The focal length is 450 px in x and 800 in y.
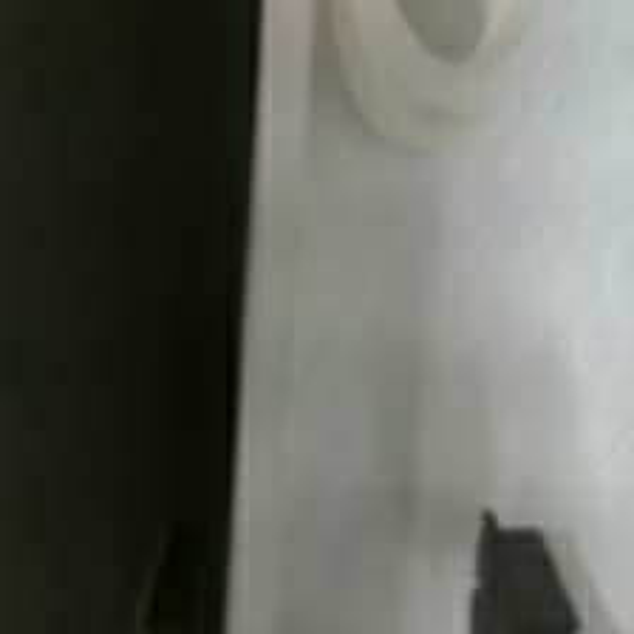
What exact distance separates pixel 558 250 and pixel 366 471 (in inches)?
2.00

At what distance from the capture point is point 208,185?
0.317 ft

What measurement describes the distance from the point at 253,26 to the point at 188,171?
0.073ft

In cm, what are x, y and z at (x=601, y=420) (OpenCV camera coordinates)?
(6.4, 1.4, 10.2)

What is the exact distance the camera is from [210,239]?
3.83 inches

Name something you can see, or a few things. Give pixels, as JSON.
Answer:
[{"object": "round raised boss", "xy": [425, 72]}]

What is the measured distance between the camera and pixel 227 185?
0.318ft

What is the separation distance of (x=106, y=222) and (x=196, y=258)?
19 millimetres

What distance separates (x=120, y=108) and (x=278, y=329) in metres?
0.04

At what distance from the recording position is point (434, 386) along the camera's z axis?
100mm

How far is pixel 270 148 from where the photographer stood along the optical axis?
95 millimetres

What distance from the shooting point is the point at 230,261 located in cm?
9.8

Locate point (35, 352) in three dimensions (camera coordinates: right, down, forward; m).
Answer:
(-0.061, 0.005, 0.096)

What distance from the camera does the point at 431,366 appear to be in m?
0.10

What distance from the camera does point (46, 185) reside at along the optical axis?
3.71 inches
